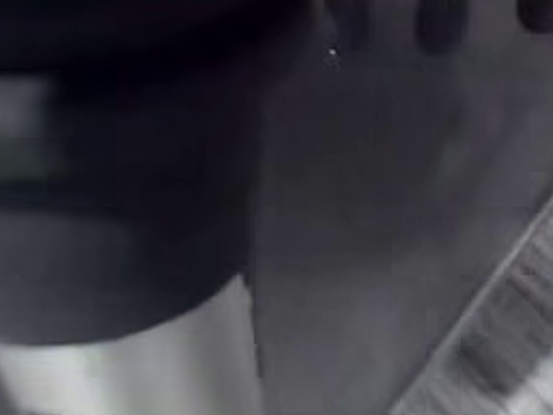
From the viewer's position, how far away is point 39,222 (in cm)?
6.6

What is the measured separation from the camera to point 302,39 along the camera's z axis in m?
0.073

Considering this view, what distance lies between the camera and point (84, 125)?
0.194 ft

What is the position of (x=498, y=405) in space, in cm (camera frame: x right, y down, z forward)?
(23.8, 21.3, 68.1)

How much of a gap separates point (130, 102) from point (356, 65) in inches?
6.16

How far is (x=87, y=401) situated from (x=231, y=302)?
2.0 cm

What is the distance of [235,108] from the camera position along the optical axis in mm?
69

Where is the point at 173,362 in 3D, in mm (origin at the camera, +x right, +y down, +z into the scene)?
(-12, 19, 83)

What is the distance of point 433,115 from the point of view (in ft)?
0.819

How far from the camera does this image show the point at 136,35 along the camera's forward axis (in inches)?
2.27

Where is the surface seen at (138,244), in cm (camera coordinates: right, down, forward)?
(-1.4, 0.4, 7.1)

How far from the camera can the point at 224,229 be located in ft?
0.256

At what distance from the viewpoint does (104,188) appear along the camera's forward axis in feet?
0.211

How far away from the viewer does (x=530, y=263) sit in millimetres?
679
